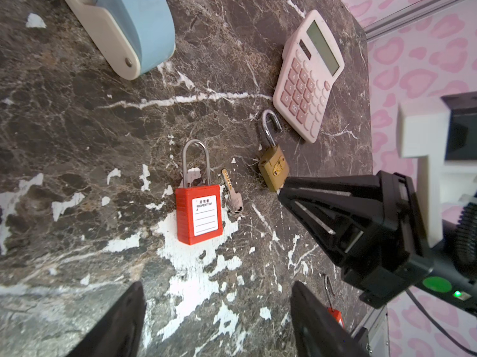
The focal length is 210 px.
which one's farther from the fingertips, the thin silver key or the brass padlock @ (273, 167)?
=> brass padlock
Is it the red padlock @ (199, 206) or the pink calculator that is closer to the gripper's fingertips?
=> red padlock
